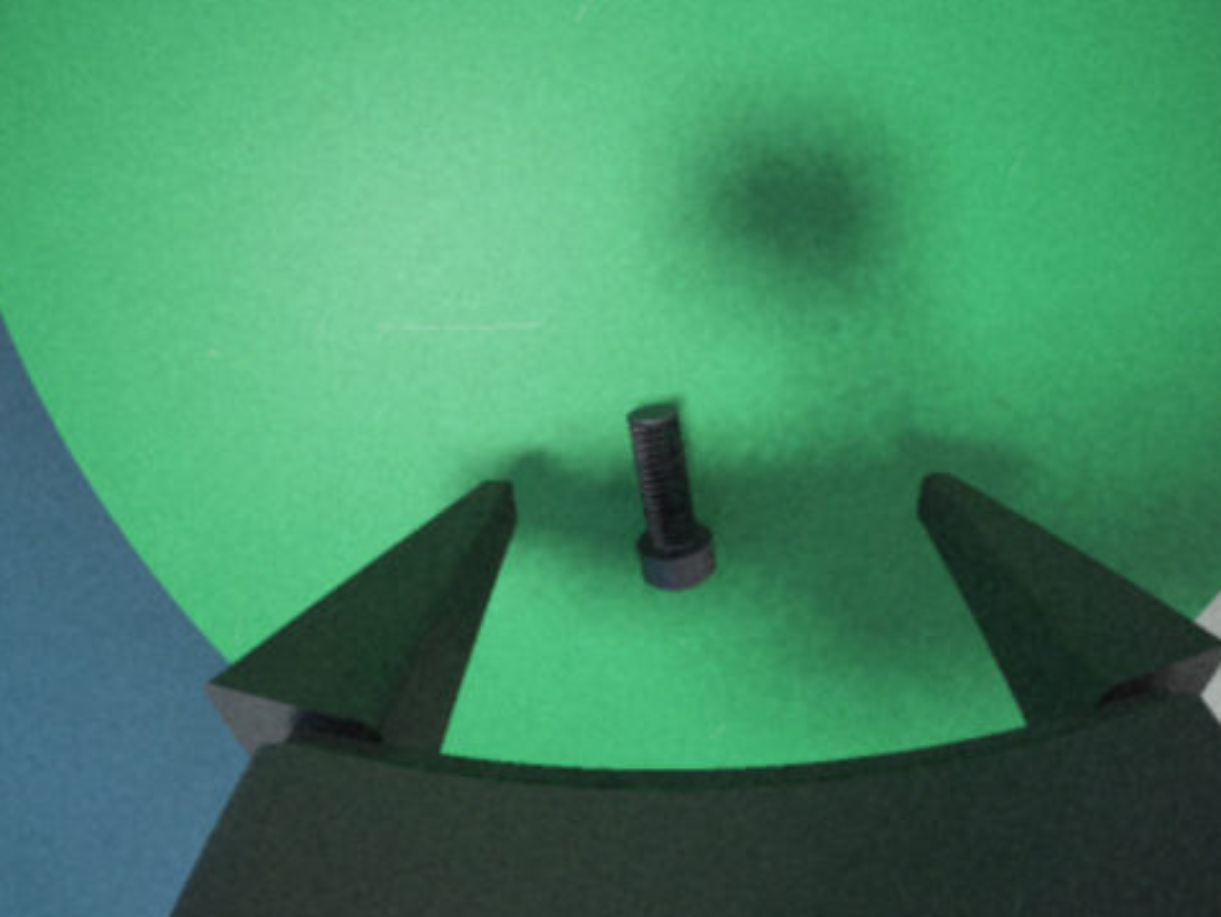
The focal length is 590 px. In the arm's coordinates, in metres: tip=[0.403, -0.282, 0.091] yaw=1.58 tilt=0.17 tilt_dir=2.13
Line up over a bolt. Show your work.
Bolt: at (667, 504)
Where the gripper would land: (698, 453)
Offset right in the image ≈ -0.010 m
Offset up in the image ≈ -0.006 m
Image right, in the arm's axes = (cos(yaw), sin(yaw)) = (cos(1.58), sin(1.58)) = (-0.009, 1.000)
Image up, in the arm's axes = (-sin(yaw), cos(yaw)) = (-1.000, -0.009)
Move = offset right × image right + offset up × image up = -0.010 × (-0.009, 1.000) + (-0.006) × (-1.000, -0.009) = (0.006, -0.010) m
Target = tip + move = (0.403, -0.282) + (0.006, -0.010) = (0.409, -0.292) m
Distance to move = √(0.006² + (-0.010)²) = 0.012 m
Lined up to begin with (within 0.02 m)? 0.012 < 0.02, so yes
